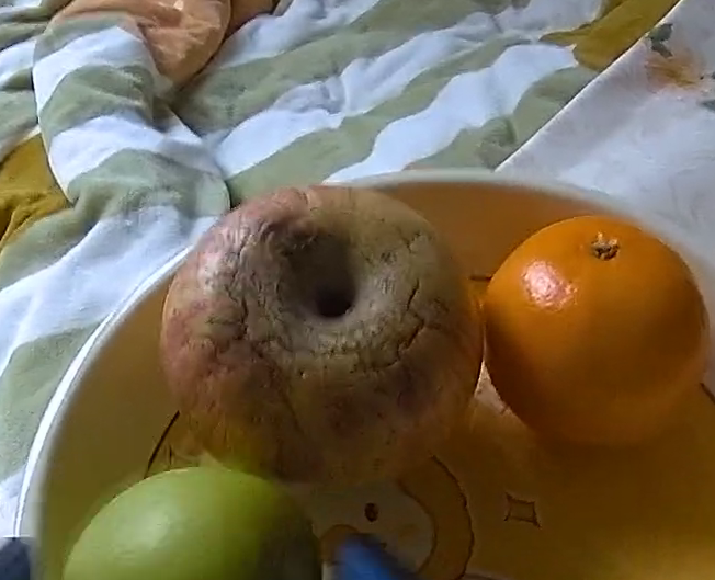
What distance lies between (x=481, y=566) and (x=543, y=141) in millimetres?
194

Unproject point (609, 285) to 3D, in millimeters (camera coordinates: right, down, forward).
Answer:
(57, -2, 179)

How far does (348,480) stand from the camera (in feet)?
0.55

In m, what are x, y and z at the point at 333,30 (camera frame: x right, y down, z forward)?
(-0.015, -0.243, 0.741)

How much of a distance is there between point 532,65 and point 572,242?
1.401 feet

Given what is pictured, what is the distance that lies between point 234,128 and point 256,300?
517 millimetres

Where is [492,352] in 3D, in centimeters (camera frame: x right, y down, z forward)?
(3.2, 1.4, 18.9)

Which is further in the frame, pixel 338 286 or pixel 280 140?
pixel 280 140

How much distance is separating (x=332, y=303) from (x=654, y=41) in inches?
10.29

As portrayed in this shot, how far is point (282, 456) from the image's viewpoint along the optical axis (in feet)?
0.53

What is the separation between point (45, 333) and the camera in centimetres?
41.8

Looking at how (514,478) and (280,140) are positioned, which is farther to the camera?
(280,140)

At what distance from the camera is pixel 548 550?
0.606 ft

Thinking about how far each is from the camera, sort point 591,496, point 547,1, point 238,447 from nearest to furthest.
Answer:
point 238,447, point 591,496, point 547,1

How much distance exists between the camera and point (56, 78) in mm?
610

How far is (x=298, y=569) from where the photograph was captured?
150 millimetres

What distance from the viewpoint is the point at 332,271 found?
17.2 cm

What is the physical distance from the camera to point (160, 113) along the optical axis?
63.5 centimetres

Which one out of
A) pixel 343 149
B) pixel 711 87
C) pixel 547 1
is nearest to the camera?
pixel 711 87

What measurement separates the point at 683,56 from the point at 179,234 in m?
0.29

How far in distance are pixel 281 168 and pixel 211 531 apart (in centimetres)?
48.1

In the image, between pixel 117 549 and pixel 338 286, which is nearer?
pixel 117 549

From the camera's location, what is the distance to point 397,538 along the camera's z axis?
188 millimetres
